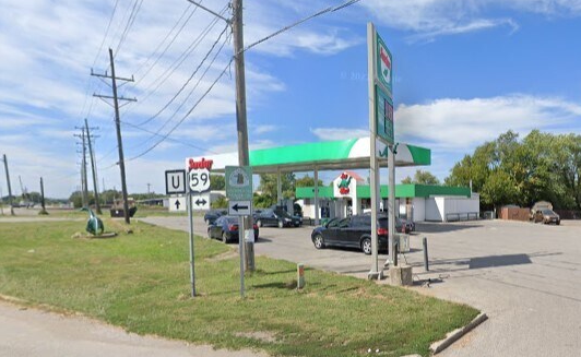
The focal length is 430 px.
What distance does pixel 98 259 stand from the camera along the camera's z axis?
611 inches

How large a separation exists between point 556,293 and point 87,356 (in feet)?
30.1

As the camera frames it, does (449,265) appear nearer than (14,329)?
No

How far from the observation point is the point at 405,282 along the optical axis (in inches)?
397

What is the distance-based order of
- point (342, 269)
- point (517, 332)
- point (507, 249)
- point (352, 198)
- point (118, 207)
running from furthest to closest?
point (118, 207), point (352, 198), point (507, 249), point (342, 269), point (517, 332)

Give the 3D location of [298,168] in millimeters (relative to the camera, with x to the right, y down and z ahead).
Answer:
(733, -901, 39830)

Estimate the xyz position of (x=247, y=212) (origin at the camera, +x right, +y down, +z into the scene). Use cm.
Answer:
(-92, 72, 916)

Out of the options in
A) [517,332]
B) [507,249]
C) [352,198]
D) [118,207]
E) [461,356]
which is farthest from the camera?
[118,207]

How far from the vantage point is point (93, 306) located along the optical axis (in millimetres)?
8492

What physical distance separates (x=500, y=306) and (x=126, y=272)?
32.0 feet

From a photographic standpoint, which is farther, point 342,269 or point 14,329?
point 342,269

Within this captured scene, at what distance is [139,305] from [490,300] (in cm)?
697

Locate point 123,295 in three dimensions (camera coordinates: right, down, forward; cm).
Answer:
(-368, 258, 946)

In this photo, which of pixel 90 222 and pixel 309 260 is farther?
pixel 90 222

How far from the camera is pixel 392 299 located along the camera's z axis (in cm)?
844

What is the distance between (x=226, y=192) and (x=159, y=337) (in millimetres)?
3315

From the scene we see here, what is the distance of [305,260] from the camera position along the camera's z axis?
14929 millimetres

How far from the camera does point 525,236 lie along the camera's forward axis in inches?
993

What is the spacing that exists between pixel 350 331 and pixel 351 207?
41.2 m

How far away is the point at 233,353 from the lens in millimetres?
5801

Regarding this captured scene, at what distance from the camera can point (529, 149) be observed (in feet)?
198

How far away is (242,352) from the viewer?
5.83m

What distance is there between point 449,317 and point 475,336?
26.1 inches
